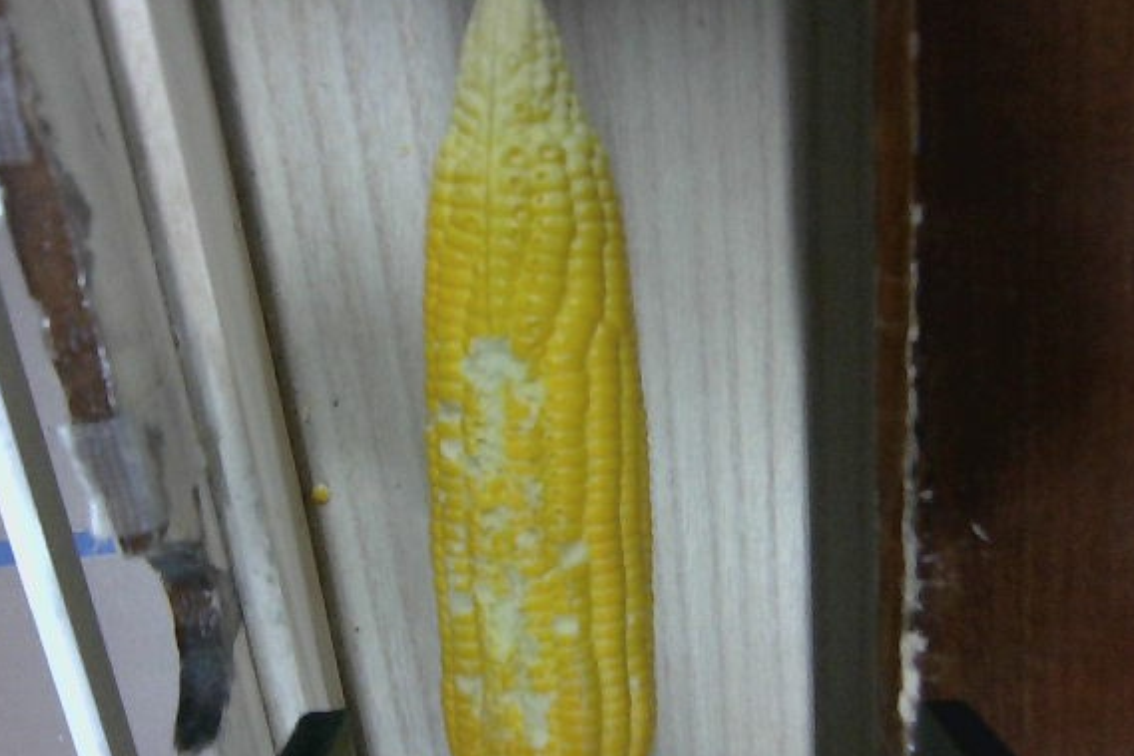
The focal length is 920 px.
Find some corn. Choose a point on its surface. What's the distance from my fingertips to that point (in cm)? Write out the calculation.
Where the fingertips would meet: pixel (627, 726), depth ≈ 16.0 cm
Corn: pixel (535, 395), depth ≈ 18.3 cm
Ahead = object depth − fingertip depth = 18.3 − 16.0 = 2.3 cm
Right of the fingertips ≈ -1.6 cm
Down from the fingertips ≈ -5.7 cm
Distance = √(ahead² + right² + down²) = √(2.3² + (-1.6)² + (-5.7)²) = 6.4 cm
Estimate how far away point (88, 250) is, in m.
0.14
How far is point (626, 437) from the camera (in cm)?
19.4
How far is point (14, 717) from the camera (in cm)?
35.3
